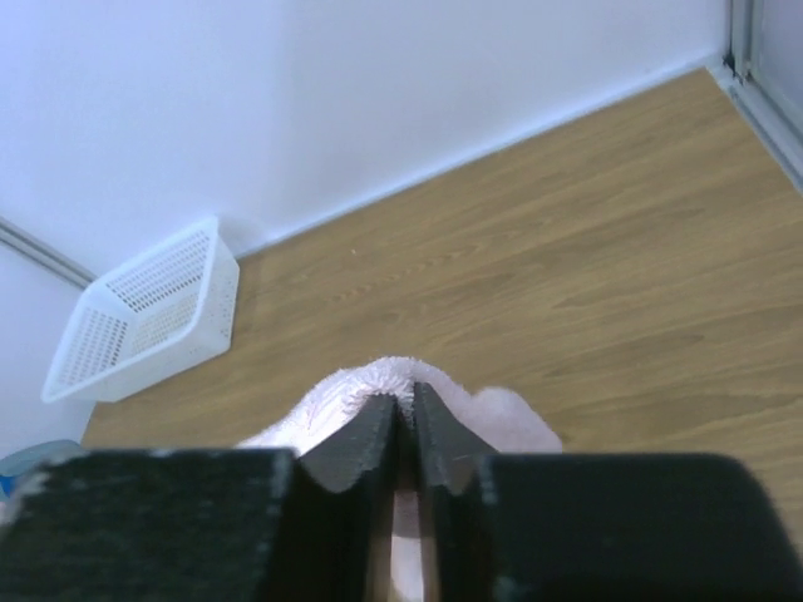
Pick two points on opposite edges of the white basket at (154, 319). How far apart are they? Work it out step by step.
Real size: about 34.0 cm
Edge pixels: (52, 361), (238, 275)
Size in pixels = sqrt((238 - 52)^2 + (361 - 275)^2) = 205 px
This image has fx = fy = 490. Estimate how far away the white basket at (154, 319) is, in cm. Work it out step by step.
Depth = focal length * real size / size in pixels = 490 * 34.0 / 205 = 81.3 cm
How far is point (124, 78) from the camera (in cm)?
68.1
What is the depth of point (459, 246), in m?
0.631
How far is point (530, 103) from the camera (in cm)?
71.8
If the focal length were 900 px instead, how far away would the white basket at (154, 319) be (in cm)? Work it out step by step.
Depth = focal length * real size / size in pixels = 900 * 34.0 / 205 = 149.3 cm
